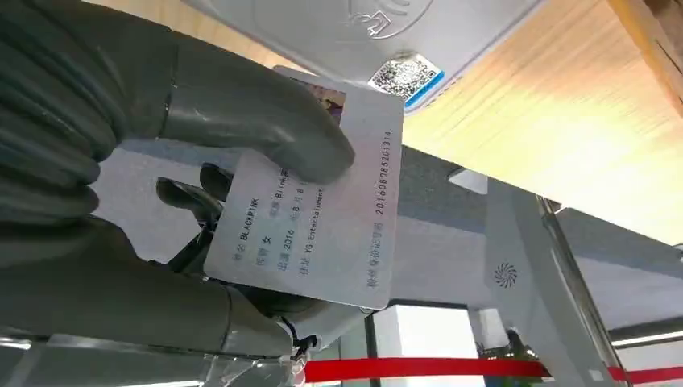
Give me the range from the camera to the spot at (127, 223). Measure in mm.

Roughly 1884 millimetres.

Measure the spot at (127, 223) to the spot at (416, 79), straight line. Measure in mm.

roughly 2118 millimetres

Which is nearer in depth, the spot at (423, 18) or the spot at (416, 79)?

The spot at (423, 18) is closer to the camera.

